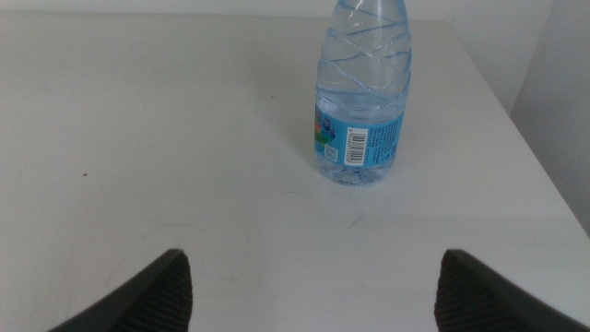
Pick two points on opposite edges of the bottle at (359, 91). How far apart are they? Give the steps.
Physical size ≈ 5.9 cm
Edge pixels: (316, 90), (406, 94)
Size in pixels = √((406 - 316)² + (94 - 90)²) = 90 px
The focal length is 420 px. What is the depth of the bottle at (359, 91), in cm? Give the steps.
Depth = focal length × physical size / size in pixels = 420 × 5.9 / 90 = 27.5 cm
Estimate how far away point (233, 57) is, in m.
0.482
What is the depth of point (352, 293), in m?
0.249
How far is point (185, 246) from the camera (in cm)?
27.4
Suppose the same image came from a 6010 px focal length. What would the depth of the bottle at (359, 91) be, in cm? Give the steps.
Depth = focal length × physical size / size in pixels = 6010 × 5.9 / 90 = 394.0 cm
